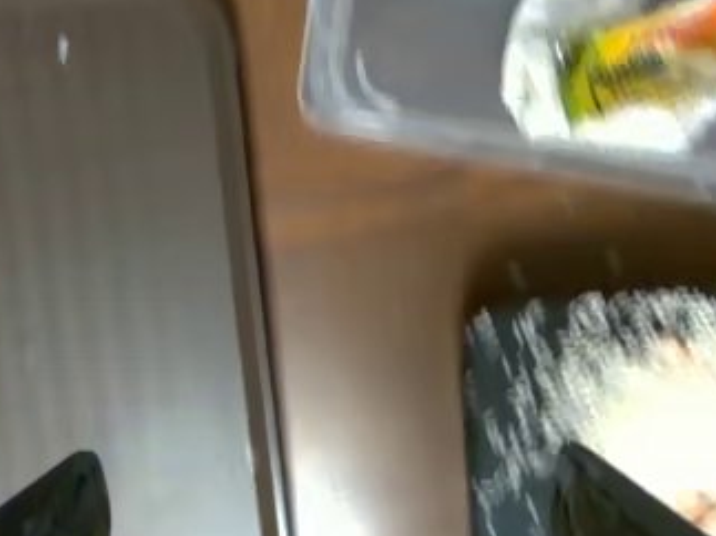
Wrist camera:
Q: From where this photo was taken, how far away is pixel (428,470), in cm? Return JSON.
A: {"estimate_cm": 37.4}
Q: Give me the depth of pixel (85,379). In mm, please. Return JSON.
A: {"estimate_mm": 359}
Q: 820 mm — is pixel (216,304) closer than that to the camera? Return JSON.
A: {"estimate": true}
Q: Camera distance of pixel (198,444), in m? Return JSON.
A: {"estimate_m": 0.366}
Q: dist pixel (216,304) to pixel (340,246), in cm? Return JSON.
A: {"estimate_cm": 6.8}
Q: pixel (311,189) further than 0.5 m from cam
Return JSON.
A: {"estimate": false}
